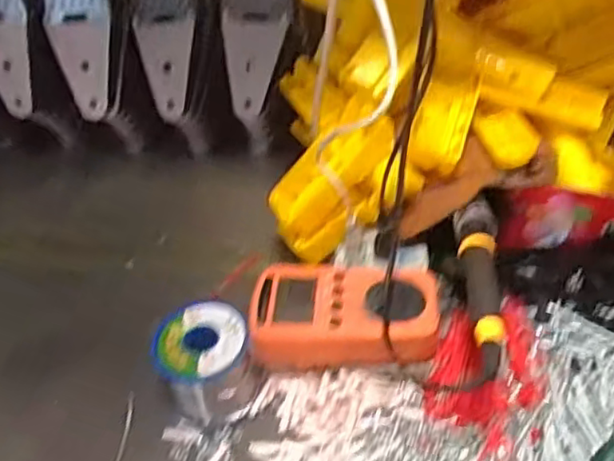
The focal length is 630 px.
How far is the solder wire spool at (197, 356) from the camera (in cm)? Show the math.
Edges: (204, 300), (204, 427)
Actual size ~ 9.1 cm
Size in the image = 427 - 300 = 127 px
Depth = focal length * actual size / size in the image = 630 * 9.1 / 127 = 45.1 cm
